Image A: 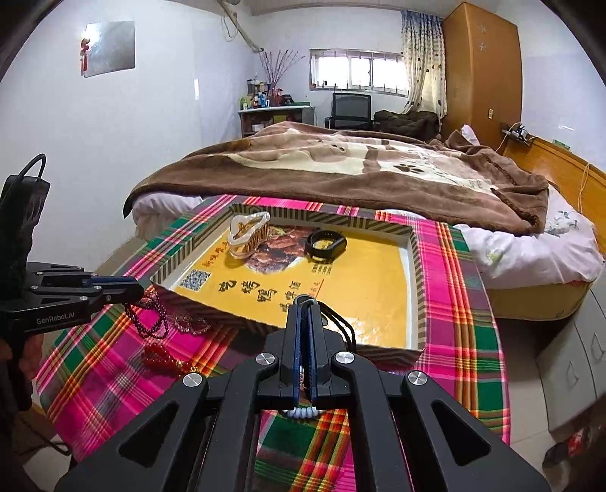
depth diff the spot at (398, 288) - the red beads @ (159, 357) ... 9 centimetres.
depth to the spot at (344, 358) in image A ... 7 centimetres.
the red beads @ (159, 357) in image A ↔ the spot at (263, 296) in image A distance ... 15 centimetres.
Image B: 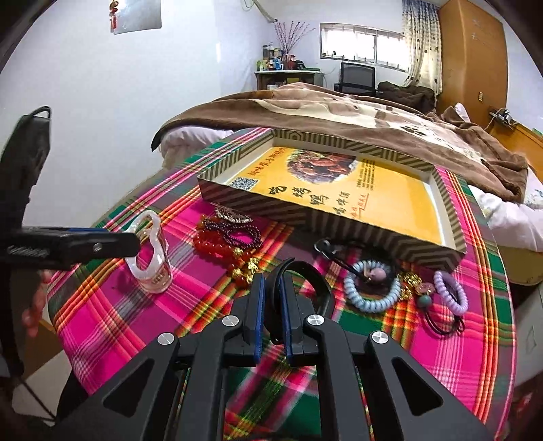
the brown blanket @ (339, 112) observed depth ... 82 centimetres.
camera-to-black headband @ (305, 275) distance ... 15 centimetres.
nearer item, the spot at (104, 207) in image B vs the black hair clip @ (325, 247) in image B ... The black hair clip @ (325, 247) in image B.
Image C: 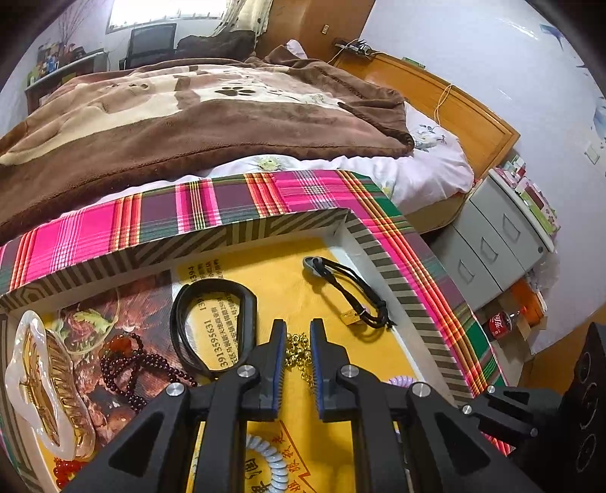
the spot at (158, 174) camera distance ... 27 centimetres.
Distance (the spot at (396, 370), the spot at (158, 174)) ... 37 centimetres.
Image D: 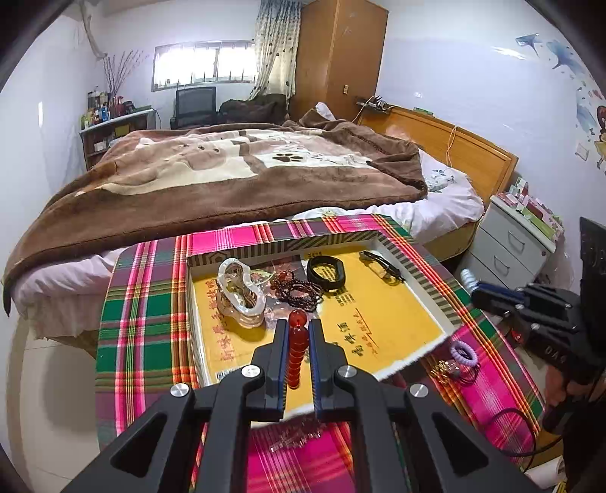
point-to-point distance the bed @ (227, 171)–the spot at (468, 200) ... 109 centimetres.
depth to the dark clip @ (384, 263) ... 35 centimetres.
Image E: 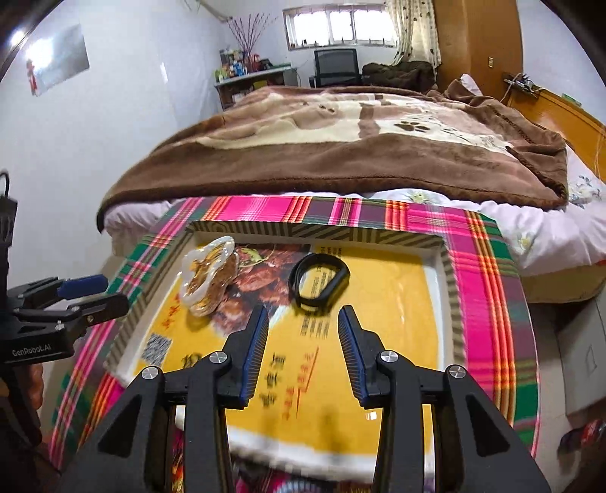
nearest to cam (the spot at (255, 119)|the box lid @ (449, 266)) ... The box lid @ (449, 266).
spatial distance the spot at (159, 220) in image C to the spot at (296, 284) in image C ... 13 centimetres.
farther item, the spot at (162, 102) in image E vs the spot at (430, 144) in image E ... The spot at (162, 102) in image E.
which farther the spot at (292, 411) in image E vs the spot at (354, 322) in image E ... The spot at (292, 411) in image E.
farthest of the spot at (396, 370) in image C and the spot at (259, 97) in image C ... The spot at (259, 97) in image C.
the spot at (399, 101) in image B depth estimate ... 156 centimetres.
